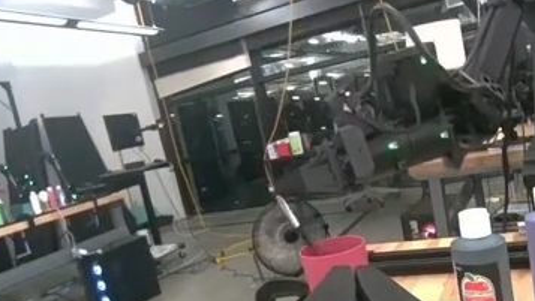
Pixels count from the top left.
Sharing only one half of the picture, right or left, which half would mostly show the dark label at (478, 276)? right
Would a rightward sideways sweep of the gripper, in the camera's view, be the direction that could clip the dark label at (478, 276)? yes
